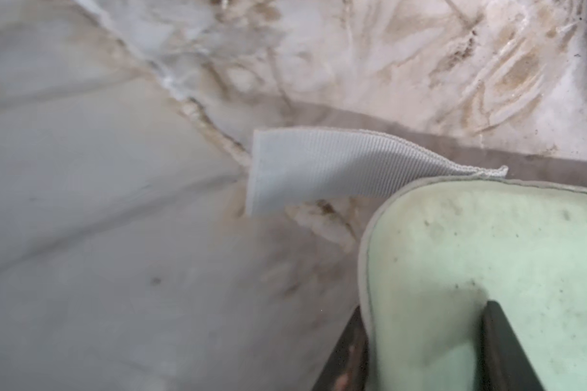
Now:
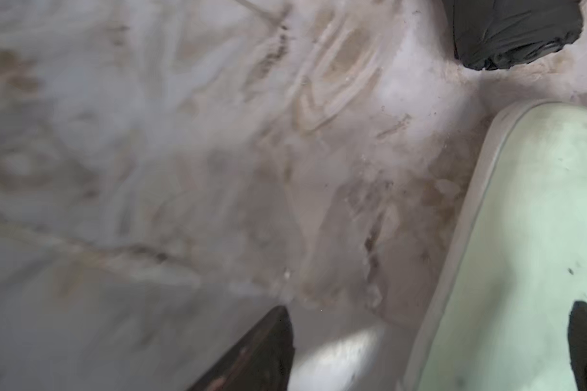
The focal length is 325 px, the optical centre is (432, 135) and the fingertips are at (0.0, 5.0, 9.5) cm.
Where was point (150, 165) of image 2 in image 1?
[342, 117]
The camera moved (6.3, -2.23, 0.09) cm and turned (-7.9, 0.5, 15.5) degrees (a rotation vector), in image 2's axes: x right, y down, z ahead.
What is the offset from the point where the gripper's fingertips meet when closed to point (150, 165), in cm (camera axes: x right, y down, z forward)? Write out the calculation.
Match in image 1: (342, 117)
Lens distortion: small
Without the rotation = (342, 117) rotated by (7.9, -0.5, -15.5) degrees = (330, 98)
Shift in x = 330 - 150 = 180 px
Pixels from centre = 330 - 432 = -102 px
Depth = (focal length * move right - pixels from centre * move ahead) / shift = (325 * 6.3 - (-102) * 0.09) / 180 = (2047.5 - (-9.18)) / 180 = 2056.68 / 180 = 11.4 cm
Right of the camera = (x - centre x) * depth / focal length = (150 - 432) * 11.4 / 325 = -9.9 cm
Down from the camera = (y - centre y) * depth / focal length = (165 - 135) * 11.4 / 325 = 1.1 cm
Offset = (right, down, depth) - fingertips = (-9.9, 1.1, 11.4) - (0.0, 5.0, 9.5) = (-9.9, -3.9, 1.9) cm
Is that point where the fingertips would close? no
